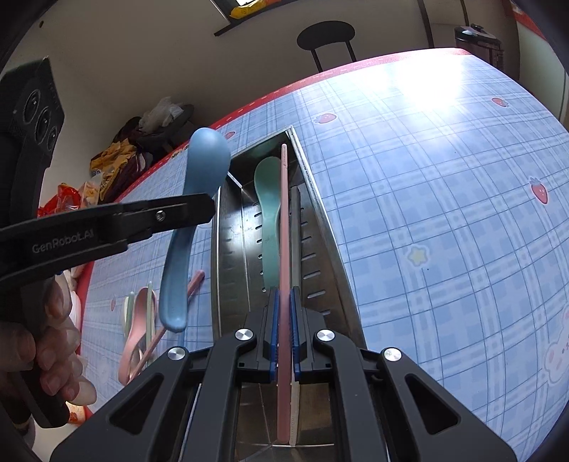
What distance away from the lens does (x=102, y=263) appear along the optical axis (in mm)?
406

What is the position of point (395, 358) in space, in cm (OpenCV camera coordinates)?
(4.1, 4.4, 6.2)

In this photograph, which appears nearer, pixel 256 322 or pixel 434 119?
pixel 256 322

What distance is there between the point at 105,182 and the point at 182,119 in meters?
0.447

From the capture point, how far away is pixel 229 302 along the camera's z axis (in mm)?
158

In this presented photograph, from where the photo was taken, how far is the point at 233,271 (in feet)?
0.581

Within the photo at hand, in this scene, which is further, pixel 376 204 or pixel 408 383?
pixel 376 204

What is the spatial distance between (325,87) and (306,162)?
23.1cm

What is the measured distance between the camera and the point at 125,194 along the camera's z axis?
52.7cm

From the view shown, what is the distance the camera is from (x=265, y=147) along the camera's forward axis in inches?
8.58

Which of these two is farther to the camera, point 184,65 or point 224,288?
point 184,65

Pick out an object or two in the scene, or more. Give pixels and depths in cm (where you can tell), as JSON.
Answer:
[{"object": "spoon", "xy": [268, 199], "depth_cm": 20.8}, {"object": "chopstick", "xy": [283, 227]}, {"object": "chair", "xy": [325, 35]}]

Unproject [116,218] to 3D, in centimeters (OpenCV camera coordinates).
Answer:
(-6.0, -0.7, 6.2)

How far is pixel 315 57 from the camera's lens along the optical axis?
692mm

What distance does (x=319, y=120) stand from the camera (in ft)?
0.844

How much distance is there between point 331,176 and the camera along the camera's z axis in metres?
0.205

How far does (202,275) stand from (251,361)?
166 mm

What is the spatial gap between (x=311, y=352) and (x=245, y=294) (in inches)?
4.32
